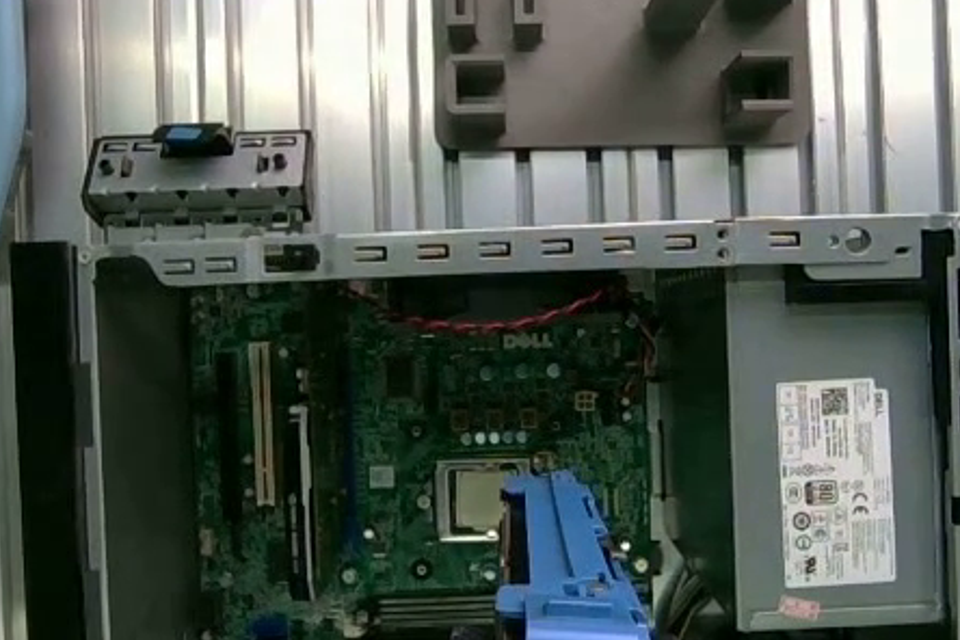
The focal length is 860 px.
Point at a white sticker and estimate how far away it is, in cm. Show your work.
Location: (831, 422)
Opposite edges: (831, 380), (841, 585)
Size in the image = sqrt((841 - 831)**2 + (585 - 380)**2) = 205 px
True size ~ 7.7 cm
Depth = focal length * true size / size in the image = 860 * 7.7 / 205 = 32.3 cm
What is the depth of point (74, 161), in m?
0.472
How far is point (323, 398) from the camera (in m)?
0.402
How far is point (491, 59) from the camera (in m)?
0.430
